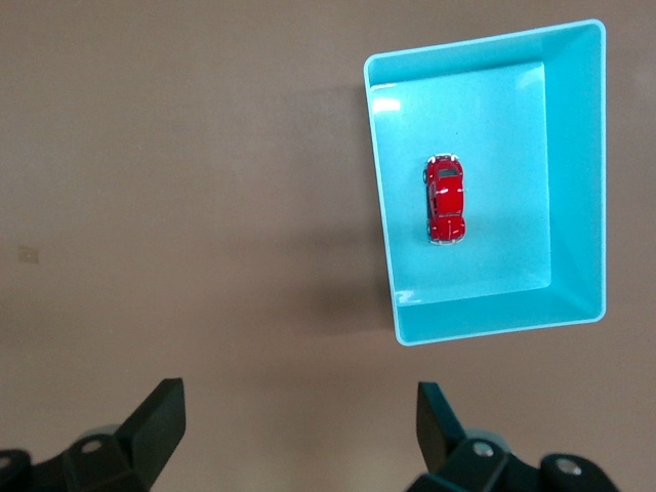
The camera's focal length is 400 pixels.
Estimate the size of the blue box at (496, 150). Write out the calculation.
True span ≈ 32.0 cm
Edges: (483, 39), (518, 329)
Apparent span = √((518 − 483)² + (329 − 39)²) = 292 px
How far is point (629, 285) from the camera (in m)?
0.54
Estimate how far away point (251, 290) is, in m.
0.55
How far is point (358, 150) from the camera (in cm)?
51.1
